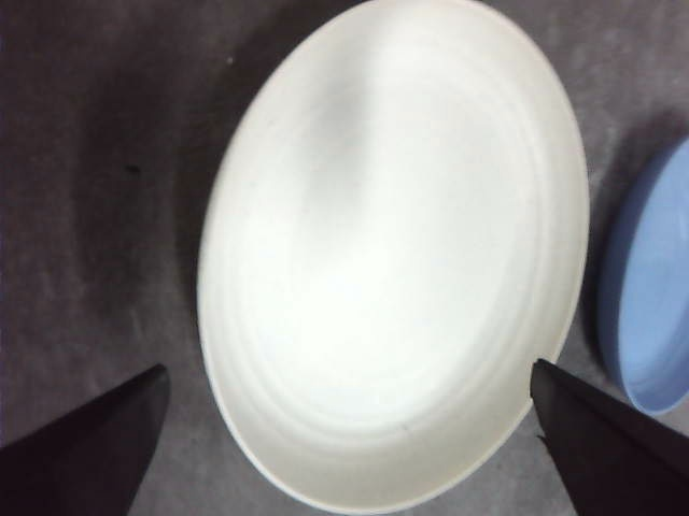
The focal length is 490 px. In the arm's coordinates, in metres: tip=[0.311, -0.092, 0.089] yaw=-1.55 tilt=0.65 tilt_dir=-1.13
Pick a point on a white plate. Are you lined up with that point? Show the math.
White plate: pixel (393, 249)
Where the gripper would land if it went straight down: (254, 326)
Gap right in the picture: about 0.070 m
Gap up in the picture: about 0.024 m
Picture right, in the arm's axes = (cos(yaw), sin(yaw)) = (cos(-1.55), sin(-1.55)) = (0.021, -1.000)
Picture up, in the arm's axes = (-sin(yaw), cos(yaw)) = (1.000, 0.021)
Move = gap right * picture right + gap up * picture up = 0.070 * (0.021, -1.000) + 0.024 * (1.000, 0.021) = (0.025, -0.069) m
Target = tip + move = (0.311, -0.092) + (0.025, -0.069) = (0.336, -0.161) m
Distance to move = sqrt(0.025^2 + (-0.069)^2) = 0.073 m
Lined up (within 0.02 m)? 0.073 >= 0.02, so no
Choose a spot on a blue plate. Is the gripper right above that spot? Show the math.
Blue plate: pixel (644, 278)
Where the gripper would land if it went straight down: (254, 326)
Gap right in the picture: about 0.299 m
Gap up in the picture: about -0.011 m, after correcting for the viewing angle (in raw pixels, the point is above the landing spot)
Picture right, in the arm's axes = (cos(yaw), sin(yaw)) = (cos(-1.55), sin(-1.55)) = (0.021, -1.000)
Picture up, in the arm's axes = (-sin(yaw), cos(yaw)) = (1.000, 0.021)
Move = gap right * picture right + gap up * picture up = 0.299 * (0.021, -1.000) + (-0.011) * (1.000, 0.021) = (-0.005, -0.299) m
Target = tip + move = (0.311, -0.092) + (-0.005, -0.299) = (0.306, -0.391) m
Distance to move = sqrt((-0.005)^2 + (-0.299)^2) = 0.299 m
Lined up (within 0.02 m)? 0.299 >= 0.02, so no
